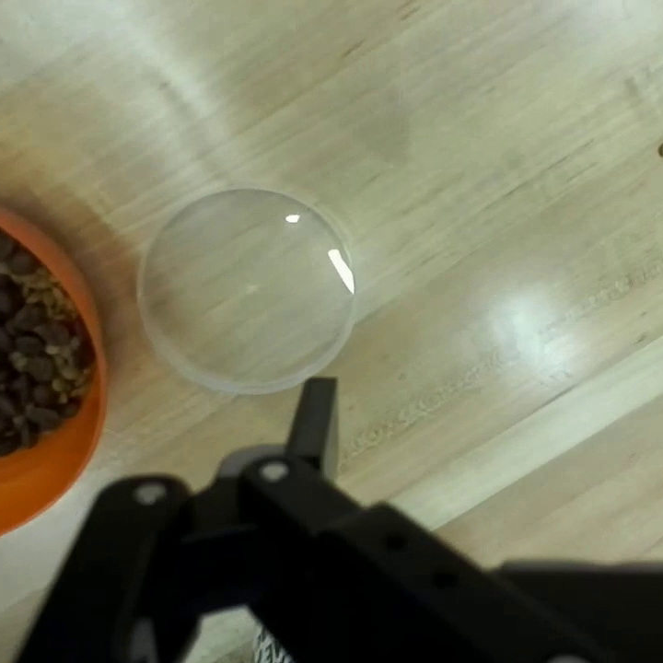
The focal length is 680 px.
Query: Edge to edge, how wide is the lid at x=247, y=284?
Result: To grasp the lid at x=247, y=284, the gripper must open about 7.7 cm.
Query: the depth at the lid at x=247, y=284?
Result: Seen from the camera, the lid at x=247, y=284 lies at a depth of 24.6 cm.
